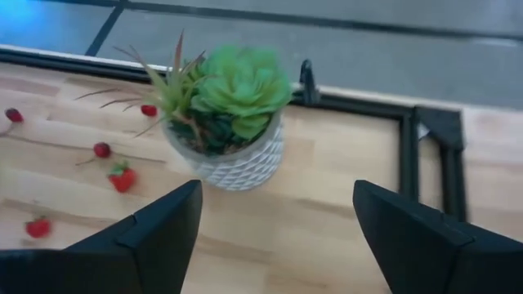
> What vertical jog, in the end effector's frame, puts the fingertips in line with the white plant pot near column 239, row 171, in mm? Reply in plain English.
The TCP, moving up or down in the tool frame to center on the white plant pot near column 239, row 171, needs to go 69 mm down.
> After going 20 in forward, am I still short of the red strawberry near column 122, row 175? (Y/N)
N
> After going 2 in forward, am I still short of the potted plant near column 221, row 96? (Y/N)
Y
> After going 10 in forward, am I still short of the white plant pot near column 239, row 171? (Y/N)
N
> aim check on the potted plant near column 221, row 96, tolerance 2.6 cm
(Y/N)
N
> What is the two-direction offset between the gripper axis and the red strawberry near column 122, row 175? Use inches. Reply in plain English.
The in-plane displacement from the gripper axis to the red strawberry near column 122, row 175 amounts to 7.8 in to the left and 4.3 in down.
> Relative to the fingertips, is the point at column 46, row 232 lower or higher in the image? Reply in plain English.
In the image, the point at column 46, row 232 appears lower than the fingertips.
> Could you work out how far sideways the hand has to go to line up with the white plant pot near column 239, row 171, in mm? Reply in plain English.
Measured sideways from the fingers, the position of the white plant pot near column 239, row 171 is 33 mm to the left.
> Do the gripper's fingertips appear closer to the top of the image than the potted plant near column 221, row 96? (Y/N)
N.
